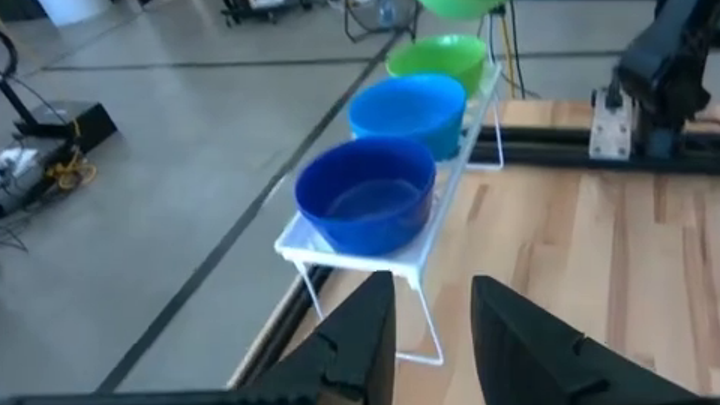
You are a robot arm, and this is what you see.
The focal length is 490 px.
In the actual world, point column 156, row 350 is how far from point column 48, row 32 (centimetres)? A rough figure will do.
526 centimetres or so.
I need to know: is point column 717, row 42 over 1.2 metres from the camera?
no
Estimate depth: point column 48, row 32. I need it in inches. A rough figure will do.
Depth: 219 inches.
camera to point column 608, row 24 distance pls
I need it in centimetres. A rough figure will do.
Looks like 300 centimetres.
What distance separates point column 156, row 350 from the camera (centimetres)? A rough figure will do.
Estimated at 174 centimetres.
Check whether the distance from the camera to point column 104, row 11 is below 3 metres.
no
